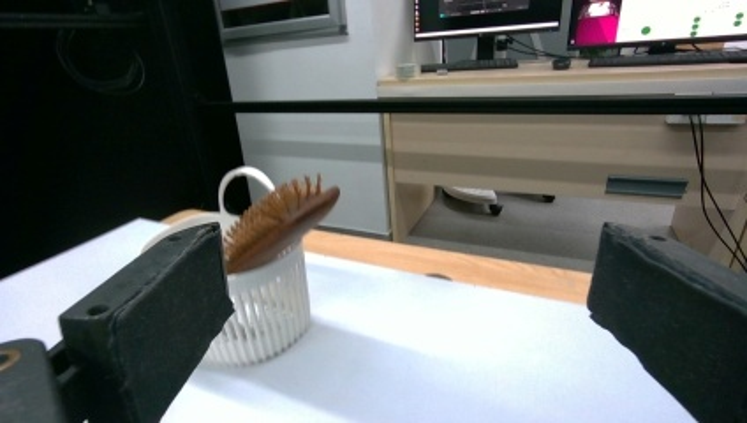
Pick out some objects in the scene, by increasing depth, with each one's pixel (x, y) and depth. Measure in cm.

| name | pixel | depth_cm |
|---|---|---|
| brown wooden hairbrush | [284, 215] | 28.0 |
| white plastic basket | [272, 304] | 33.6 |
| wooden desk | [381, 344] | 36.2 |
| black keyboard | [724, 55] | 118.0 |
| wooden desk | [522, 154] | 136.9 |
| black keyboard | [488, 64] | 150.8 |
| office chair | [474, 196] | 199.1 |

